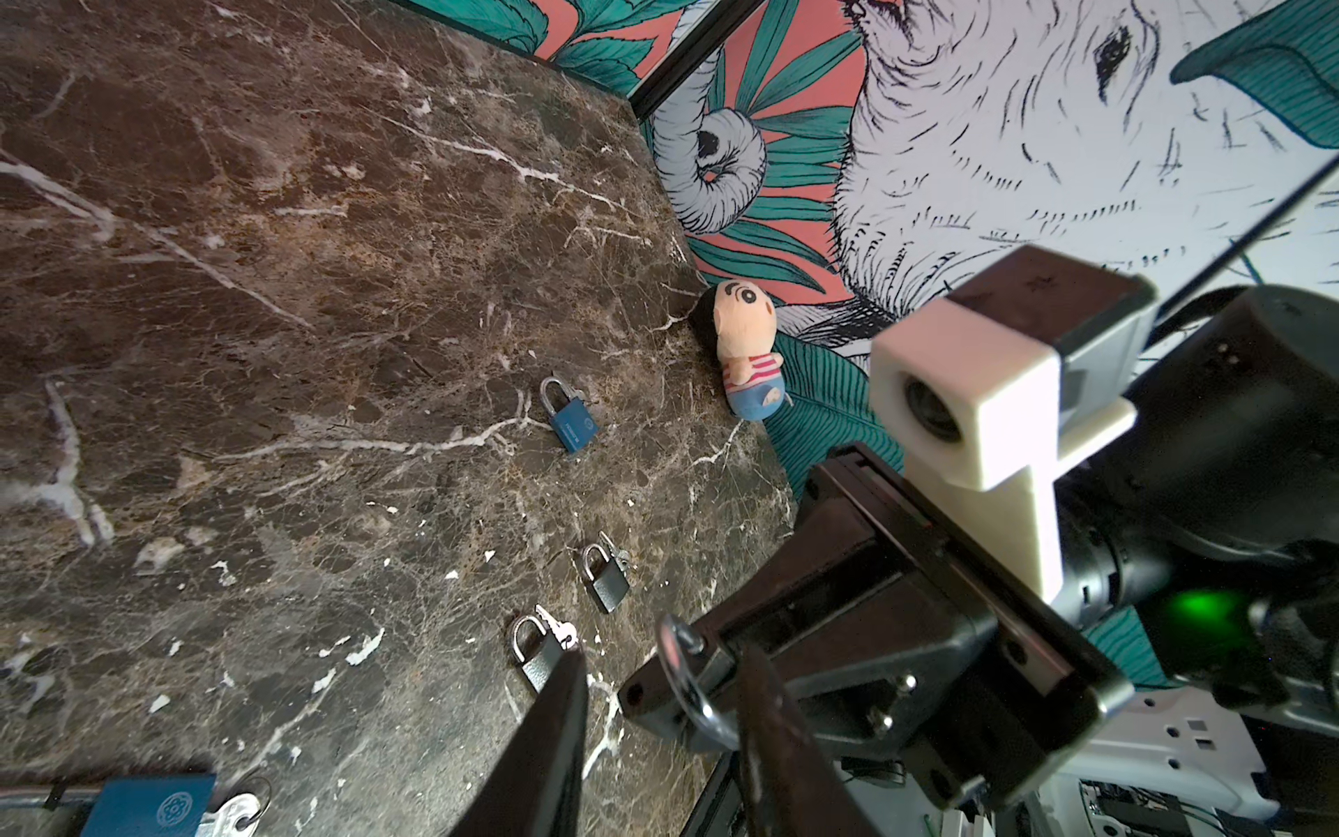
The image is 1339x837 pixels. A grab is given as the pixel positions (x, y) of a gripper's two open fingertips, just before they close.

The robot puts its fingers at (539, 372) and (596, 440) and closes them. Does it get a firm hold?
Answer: Yes

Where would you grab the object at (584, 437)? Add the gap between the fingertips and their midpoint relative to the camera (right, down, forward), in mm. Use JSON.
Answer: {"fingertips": [[555, 368], [579, 467]], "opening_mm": 86, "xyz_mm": [-79, 11, 416]}

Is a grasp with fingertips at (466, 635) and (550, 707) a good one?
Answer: No

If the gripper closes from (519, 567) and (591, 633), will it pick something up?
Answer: No

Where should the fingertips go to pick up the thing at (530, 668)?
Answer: [[503, 613], [550, 667]]

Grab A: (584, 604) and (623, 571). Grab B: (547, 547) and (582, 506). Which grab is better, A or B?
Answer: A

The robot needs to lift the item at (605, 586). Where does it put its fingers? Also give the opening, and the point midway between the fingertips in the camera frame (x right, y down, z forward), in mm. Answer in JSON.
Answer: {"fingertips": [[577, 613], [619, 543]], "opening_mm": 70, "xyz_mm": [-47, 133, 389]}

